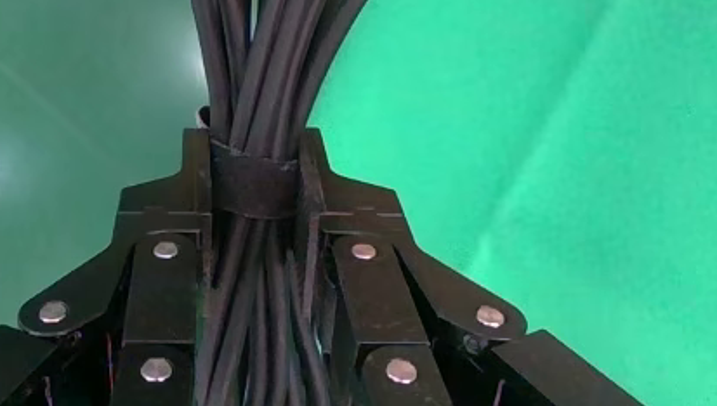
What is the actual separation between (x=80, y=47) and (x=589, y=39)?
0.33 m

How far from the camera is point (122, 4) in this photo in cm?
47.1

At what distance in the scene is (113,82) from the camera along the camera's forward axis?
0.48 meters

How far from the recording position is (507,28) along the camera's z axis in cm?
35.7

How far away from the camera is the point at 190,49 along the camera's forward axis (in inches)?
17.70

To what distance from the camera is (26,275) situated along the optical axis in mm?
570

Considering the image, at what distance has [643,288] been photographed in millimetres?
352

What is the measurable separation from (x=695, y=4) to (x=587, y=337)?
0.487 ft

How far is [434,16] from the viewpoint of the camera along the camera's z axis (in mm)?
372

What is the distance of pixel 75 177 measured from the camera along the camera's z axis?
0.52m

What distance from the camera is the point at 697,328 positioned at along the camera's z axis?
13.59 inches

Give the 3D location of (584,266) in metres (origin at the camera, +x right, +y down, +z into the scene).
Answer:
(0.096, 0.027, 0.361)

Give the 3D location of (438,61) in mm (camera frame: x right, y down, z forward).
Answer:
(37, -69, 375)

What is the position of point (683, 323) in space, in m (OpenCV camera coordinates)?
(0.130, 0.049, 0.347)

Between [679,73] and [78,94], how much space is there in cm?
36.8
